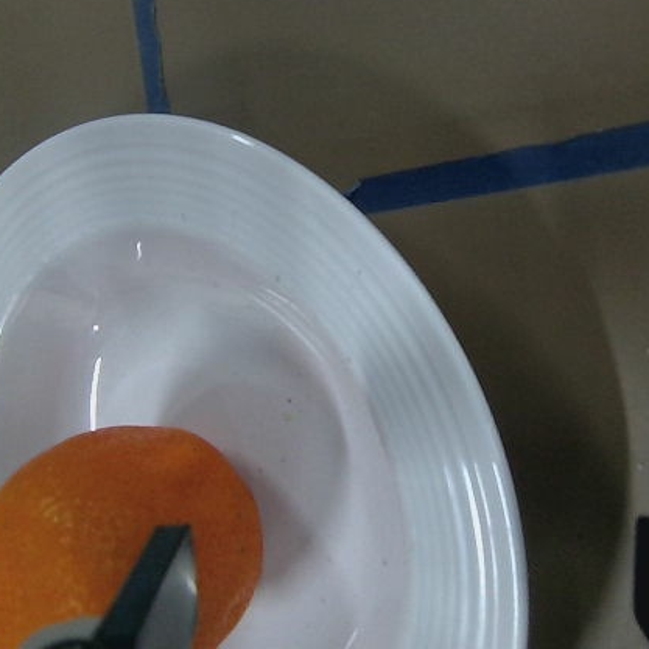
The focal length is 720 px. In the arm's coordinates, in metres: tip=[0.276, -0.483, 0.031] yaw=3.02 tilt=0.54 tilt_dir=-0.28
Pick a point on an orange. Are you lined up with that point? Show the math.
Orange: pixel (61, 536)
Where the gripper would land: (424, 524)
Gap right in the image ≈ -0.077 m
Gap up in the image ≈ -0.003 m
Image right, in the arm's axes = (cos(yaw), sin(yaw)) = (cos(3.02), sin(3.02)) = (-0.993, 0.121)
Image up, in the arm's axes = (-sin(yaw), cos(yaw)) = (-0.121, -0.993)
Move = gap right * image right + gap up * image up = -0.077 * (-0.993, 0.121) + (-0.003) * (-0.121, -0.993) = (0.077, -0.006) m
New position = tip + move = (0.276, -0.483) + (0.077, -0.006) = (0.353, -0.489) m
Length of the move = sqrt(0.077^2 + (-0.006)^2) = 0.077 m
Lined up (within 0.02 m)? 0.077 >= 0.02, so no
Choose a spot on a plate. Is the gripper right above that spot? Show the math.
Plate: pixel (154, 271)
Where the gripper would land: (424, 524)
Gap right in the image ≈ -0.089 m
Gap up in the image ≈ 0.059 m
Image right, in the arm's axes = (cos(yaw), sin(yaw)) = (cos(3.02), sin(3.02)) = (-0.993, 0.121)
Image up, in the arm's axes = (-sin(yaw), cos(yaw)) = (-0.121, -0.993)
Move = gap right * image right + gap up * image up = -0.089 * (-0.993, 0.121) + 0.059 * (-0.121, -0.993) = (0.081, -0.069) m
New position = tip + move = (0.276, -0.483) + (0.081, -0.069) = (0.357, -0.552) m
Length of the move = sqrt(0.081^2 + (-0.069)^2) = 0.106 m
Lined up (within 0.02 m)? 0.106 >= 0.02, so no
